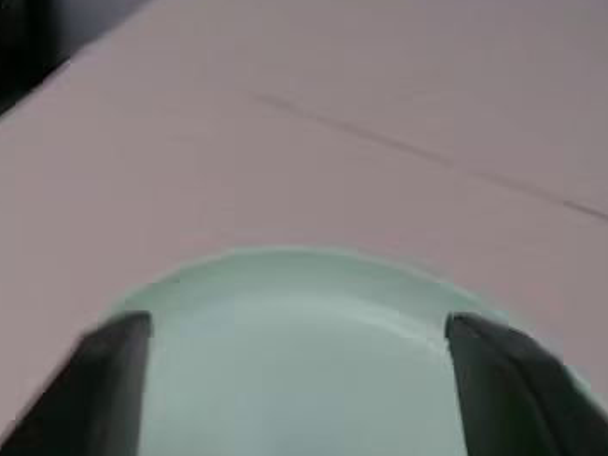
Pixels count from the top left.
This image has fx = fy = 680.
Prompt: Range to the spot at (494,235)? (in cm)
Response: 35.3

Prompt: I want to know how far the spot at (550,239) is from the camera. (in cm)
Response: 36.2

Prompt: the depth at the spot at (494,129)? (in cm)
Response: 43.4

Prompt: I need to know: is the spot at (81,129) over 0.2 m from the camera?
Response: Yes.

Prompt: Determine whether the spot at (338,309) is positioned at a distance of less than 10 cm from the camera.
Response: No.

